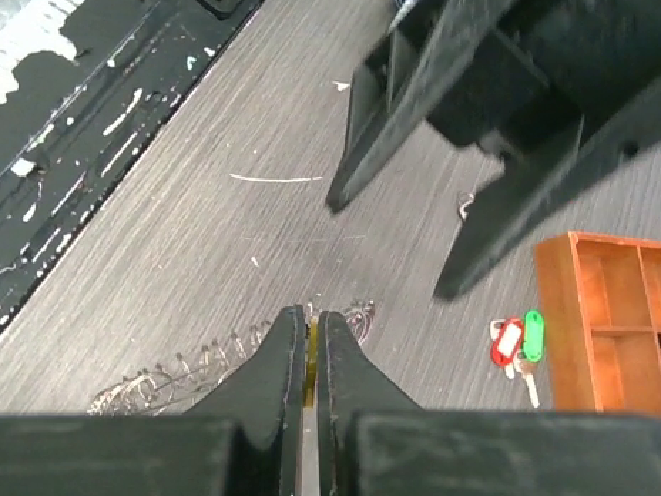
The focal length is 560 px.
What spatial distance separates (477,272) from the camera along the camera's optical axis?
0.195 meters

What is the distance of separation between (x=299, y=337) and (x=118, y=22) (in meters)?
0.408

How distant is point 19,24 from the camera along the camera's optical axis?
40.9cm

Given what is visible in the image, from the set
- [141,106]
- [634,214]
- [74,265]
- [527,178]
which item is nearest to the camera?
[527,178]

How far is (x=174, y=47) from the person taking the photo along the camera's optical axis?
457 mm

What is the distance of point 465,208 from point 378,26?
200mm

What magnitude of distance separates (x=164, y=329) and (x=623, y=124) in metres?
0.314

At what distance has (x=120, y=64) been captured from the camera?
434 millimetres

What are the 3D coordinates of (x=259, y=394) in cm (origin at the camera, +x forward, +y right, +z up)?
(8.9, -1.1, -2.3)

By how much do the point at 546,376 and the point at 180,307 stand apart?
338 millimetres

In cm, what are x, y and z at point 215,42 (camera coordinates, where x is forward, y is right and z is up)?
(47.5, -9.7, 17.5)

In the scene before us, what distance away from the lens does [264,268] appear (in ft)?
1.436

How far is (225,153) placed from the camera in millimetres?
452

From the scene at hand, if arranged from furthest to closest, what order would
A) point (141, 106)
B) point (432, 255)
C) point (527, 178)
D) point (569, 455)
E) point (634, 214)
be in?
1. point (634, 214)
2. point (432, 255)
3. point (141, 106)
4. point (527, 178)
5. point (569, 455)

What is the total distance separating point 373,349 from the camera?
0.457 m

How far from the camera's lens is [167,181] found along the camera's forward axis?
16.75 inches

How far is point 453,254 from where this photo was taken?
0.698 feet

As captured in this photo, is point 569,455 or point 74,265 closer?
point 569,455

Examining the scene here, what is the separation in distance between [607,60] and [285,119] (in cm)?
31.8

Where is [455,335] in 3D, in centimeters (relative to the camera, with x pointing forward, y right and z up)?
(49.2, 10.9, -7.7)

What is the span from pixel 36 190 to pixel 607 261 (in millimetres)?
525

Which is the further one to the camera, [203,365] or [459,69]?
[203,365]

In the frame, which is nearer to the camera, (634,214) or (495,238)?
(495,238)
